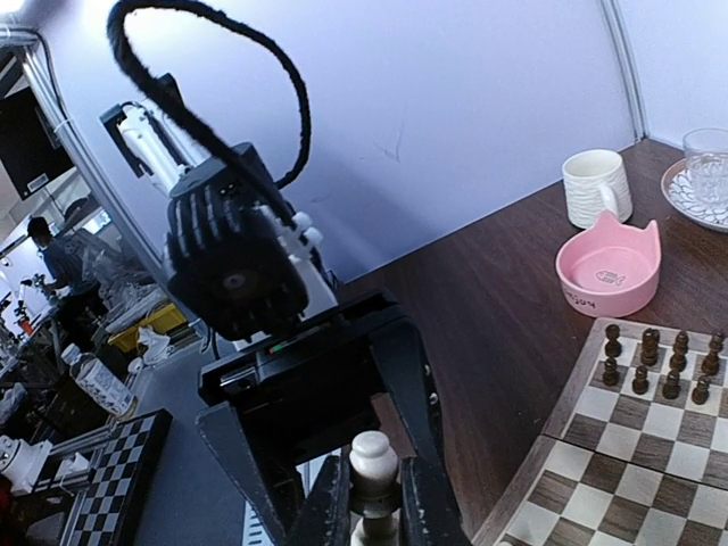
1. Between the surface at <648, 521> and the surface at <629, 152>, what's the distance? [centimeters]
65.2 cm
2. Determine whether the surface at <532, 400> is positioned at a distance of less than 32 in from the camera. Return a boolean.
True
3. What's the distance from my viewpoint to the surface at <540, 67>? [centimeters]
59.5 cm
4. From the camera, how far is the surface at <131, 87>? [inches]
20.8 in
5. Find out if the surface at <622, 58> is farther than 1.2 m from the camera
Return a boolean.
False
